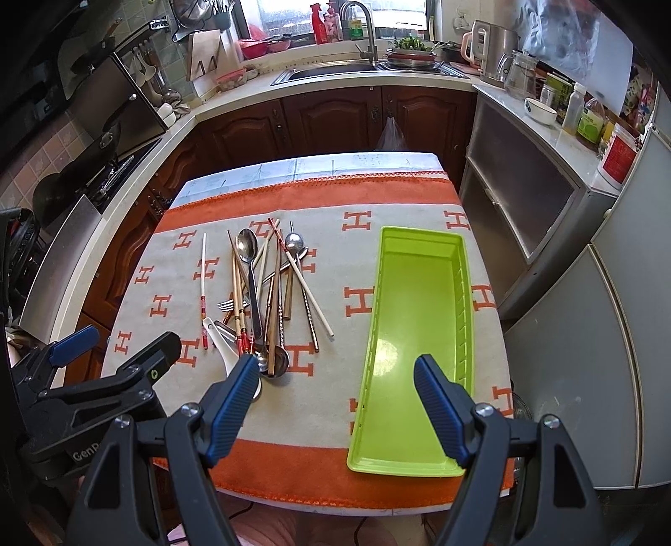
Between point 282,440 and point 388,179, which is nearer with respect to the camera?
point 282,440

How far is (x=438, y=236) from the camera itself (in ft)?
1.073

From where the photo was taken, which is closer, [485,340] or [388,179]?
[485,340]

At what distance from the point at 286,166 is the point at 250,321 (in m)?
0.382

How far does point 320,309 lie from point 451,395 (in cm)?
25.6

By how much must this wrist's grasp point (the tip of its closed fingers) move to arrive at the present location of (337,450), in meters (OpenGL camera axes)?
(0.000, -0.139, -0.111)

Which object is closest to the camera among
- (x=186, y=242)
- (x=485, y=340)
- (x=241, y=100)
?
(x=485, y=340)

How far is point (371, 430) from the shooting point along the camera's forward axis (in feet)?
0.809

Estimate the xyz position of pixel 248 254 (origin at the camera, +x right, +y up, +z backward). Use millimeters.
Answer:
(-138, 55, -385)

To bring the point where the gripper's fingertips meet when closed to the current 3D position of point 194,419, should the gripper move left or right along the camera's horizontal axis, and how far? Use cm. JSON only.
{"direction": "left", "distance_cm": 5.0}

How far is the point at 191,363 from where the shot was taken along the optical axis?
1.022ft

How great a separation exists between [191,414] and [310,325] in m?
0.250

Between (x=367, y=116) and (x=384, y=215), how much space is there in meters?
0.643

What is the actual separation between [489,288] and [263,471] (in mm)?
376

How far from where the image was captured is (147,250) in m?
0.454

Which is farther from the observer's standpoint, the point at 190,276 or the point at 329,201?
the point at 329,201

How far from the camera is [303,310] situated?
1.104ft

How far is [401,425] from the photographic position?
0.807 ft

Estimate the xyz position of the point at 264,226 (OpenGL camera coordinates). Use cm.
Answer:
(-12.7, 11.1, -43.0)

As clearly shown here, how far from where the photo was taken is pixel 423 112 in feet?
2.496

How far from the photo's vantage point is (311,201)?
448 millimetres

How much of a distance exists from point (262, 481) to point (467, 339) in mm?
283

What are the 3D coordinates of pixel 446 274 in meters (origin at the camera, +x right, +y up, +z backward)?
(0.153, 0.020, -0.336)

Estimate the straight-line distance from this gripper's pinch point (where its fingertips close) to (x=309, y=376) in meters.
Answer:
0.176

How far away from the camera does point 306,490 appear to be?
21.7cm

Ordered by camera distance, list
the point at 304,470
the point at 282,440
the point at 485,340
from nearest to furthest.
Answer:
the point at 304,470 → the point at 282,440 → the point at 485,340

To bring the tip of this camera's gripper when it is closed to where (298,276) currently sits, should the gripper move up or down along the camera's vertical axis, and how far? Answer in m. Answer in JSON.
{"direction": "up", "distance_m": 0.054}
